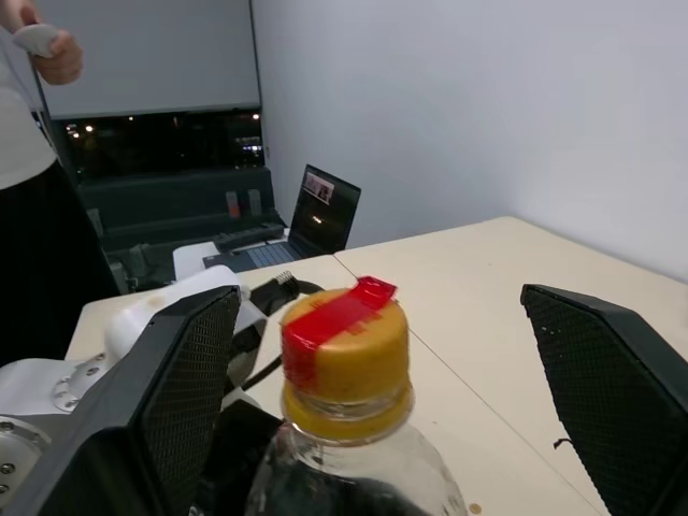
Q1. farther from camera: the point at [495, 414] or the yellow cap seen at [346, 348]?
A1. The point at [495, 414]

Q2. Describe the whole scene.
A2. A clear bottle with a yellow cap and a strip of red tape stands between two black gripper fingers, with a pale tabletop behind it. White robot parts and a black cable are on the left, and an open laptop sits farther back. A person stands at the left edge near a window that looks dark outside, and a plain pale wall is on the right.

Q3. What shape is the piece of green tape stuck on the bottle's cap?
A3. The tape is red, not green.

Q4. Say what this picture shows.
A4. A gripper's two black fingers are on either side of a capped clear bottle in a room with pale tables, an open laptop and a partly visible person.

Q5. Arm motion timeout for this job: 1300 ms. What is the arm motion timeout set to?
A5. 1300 ms

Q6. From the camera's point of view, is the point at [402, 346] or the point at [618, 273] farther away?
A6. The point at [618, 273]

